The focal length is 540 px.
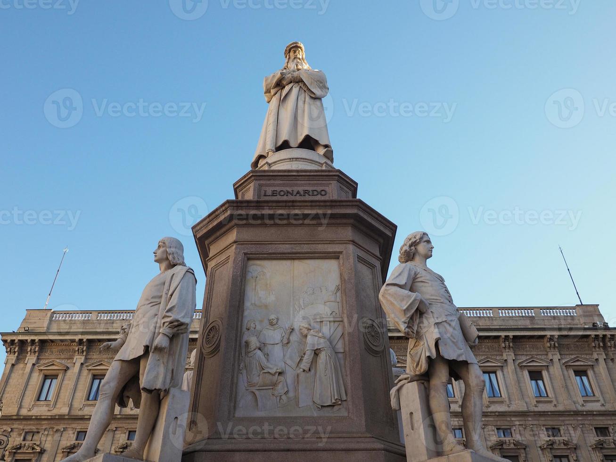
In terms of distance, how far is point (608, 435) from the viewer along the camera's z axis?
2975 centimetres

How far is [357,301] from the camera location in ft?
24.2

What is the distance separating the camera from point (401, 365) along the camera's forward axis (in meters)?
29.3

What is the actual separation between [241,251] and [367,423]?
3.01 m

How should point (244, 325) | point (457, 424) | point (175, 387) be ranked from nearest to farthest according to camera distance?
1. point (175, 387)
2. point (244, 325)
3. point (457, 424)

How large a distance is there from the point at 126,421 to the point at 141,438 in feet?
88.6

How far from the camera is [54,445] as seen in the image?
1179 inches

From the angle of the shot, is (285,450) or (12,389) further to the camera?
(12,389)

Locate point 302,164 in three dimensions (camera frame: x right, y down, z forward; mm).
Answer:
(-105, -1230, 10086)

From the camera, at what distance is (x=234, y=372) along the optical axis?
677cm

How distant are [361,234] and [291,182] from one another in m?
1.71

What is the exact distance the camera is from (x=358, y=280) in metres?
7.68

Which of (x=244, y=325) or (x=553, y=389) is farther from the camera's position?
(x=553, y=389)

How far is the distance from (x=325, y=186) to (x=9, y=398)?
30.5 meters

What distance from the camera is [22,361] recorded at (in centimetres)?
3306

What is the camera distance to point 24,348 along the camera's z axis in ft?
110

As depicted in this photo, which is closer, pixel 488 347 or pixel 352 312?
pixel 352 312

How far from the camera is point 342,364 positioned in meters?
6.81

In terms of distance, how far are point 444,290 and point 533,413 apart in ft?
91.7

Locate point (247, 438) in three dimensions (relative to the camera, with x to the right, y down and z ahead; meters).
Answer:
(-0.69, 2.36, 6.18)

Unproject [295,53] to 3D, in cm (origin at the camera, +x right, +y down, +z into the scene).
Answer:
(-30, -430, 1312)

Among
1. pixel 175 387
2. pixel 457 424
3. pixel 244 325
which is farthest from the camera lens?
pixel 457 424

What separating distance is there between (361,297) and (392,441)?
1926mm
